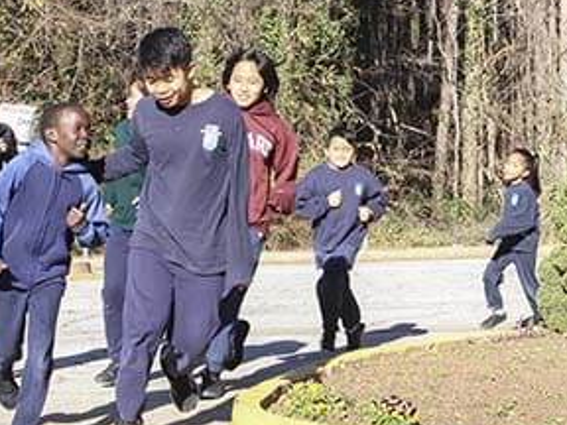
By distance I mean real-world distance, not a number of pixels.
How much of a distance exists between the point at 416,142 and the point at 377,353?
26.3 metres

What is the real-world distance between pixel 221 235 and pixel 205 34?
2084 centimetres

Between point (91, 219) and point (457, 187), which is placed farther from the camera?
point (457, 187)

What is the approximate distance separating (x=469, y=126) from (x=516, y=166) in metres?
20.0

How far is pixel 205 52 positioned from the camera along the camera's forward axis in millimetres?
30131

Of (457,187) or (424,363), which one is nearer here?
(424,363)

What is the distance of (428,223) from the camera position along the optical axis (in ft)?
103

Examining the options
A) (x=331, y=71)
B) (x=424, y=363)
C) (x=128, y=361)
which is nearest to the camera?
(x=128, y=361)

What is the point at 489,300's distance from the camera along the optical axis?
16.0 meters

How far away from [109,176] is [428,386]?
2.11 meters

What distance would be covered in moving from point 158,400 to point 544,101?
21853 mm

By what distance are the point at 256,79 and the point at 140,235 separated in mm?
2175

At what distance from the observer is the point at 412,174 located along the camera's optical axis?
36.6m

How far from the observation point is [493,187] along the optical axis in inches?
1385

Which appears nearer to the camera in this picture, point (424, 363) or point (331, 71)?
point (424, 363)

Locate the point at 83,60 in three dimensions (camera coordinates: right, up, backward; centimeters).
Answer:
(-318, 244, -3205)

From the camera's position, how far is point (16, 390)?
10987mm

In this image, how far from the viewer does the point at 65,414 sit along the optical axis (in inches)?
444

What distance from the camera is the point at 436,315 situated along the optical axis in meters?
17.1

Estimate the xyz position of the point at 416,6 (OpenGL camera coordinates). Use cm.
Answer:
(259, 402, -3878)

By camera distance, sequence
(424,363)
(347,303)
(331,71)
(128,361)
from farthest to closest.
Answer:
(331,71) → (347,303) → (424,363) → (128,361)

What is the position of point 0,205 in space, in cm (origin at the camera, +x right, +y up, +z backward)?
(-135, 3, -965)

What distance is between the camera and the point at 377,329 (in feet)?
52.2
